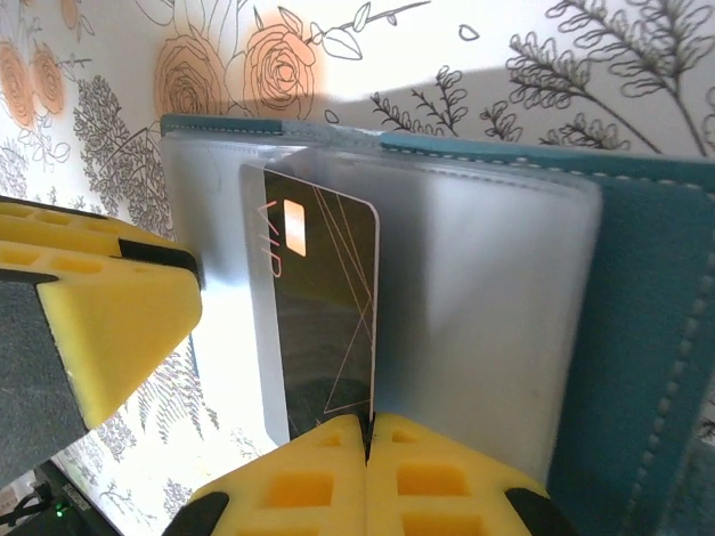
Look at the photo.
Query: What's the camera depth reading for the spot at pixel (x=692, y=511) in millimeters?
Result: approx. 80 mm
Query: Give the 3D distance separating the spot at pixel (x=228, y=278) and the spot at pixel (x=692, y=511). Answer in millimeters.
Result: approx. 113 mm
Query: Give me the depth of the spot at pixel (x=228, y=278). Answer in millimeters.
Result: approx. 122 mm
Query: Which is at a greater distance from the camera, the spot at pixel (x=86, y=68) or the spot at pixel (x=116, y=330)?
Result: the spot at pixel (x=86, y=68)
